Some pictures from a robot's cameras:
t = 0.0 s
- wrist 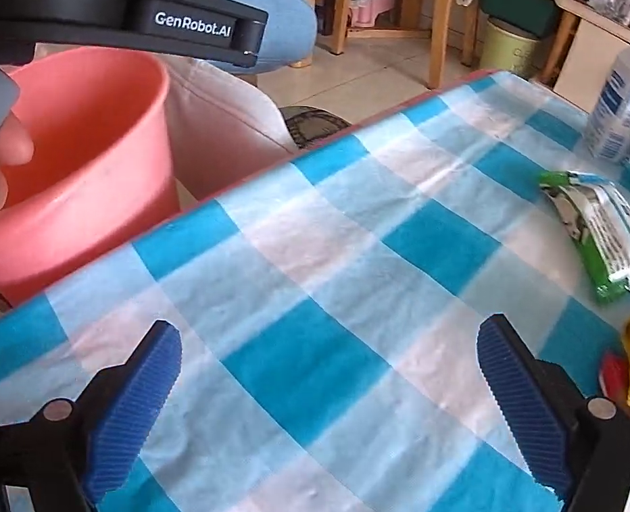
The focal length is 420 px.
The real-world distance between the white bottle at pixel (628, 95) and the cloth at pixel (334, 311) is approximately 31.8 centimeters.
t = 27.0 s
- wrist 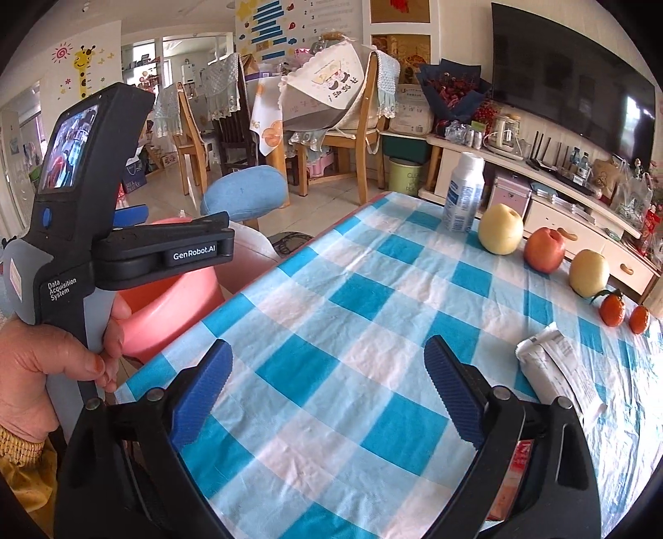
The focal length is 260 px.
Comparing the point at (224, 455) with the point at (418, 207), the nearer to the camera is the point at (224, 455).
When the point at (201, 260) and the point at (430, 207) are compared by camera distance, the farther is the point at (430, 207).
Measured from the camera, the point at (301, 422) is 17.4 centimeters away.
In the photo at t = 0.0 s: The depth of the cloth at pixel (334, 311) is 20.6 centimeters.
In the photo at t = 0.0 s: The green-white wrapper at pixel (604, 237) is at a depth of 22.5 centimeters.
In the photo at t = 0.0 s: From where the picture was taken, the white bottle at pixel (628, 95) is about 26.7 centimeters away.
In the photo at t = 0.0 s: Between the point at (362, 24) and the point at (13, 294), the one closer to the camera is the point at (13, 294).
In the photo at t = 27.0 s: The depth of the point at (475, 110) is 104.2 centimeters.
